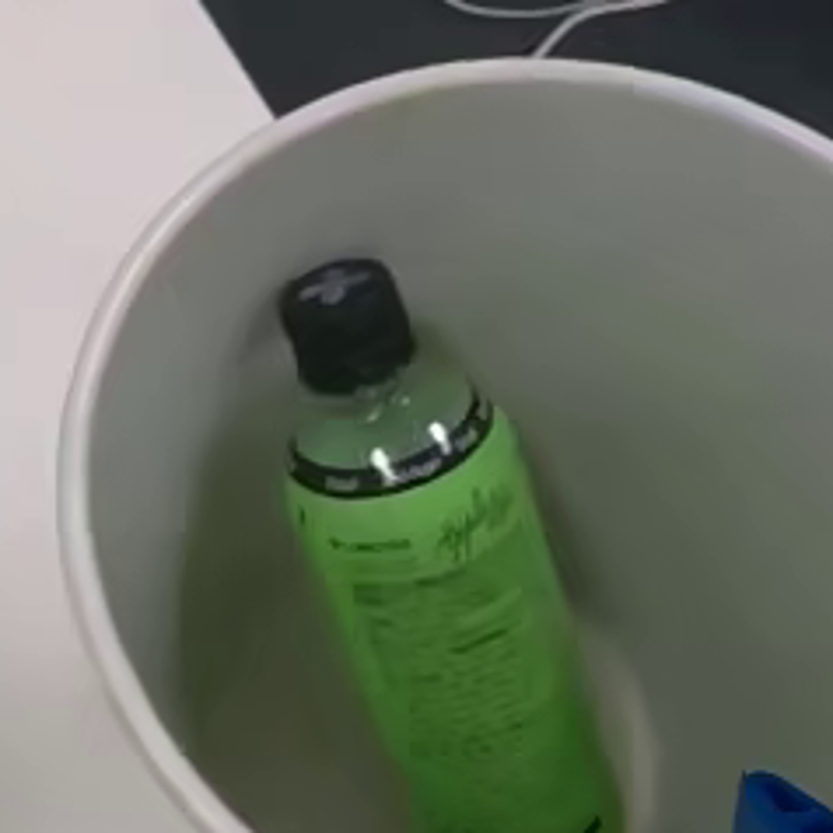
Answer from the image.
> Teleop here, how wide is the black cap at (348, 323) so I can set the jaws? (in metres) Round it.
Approximately 0.03 m
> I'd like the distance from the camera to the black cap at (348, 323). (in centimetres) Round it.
Approximately 35 cm
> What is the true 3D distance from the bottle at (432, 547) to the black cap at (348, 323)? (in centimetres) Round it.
Approximately 6 cm
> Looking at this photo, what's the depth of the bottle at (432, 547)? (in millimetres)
Approximately 344 mm
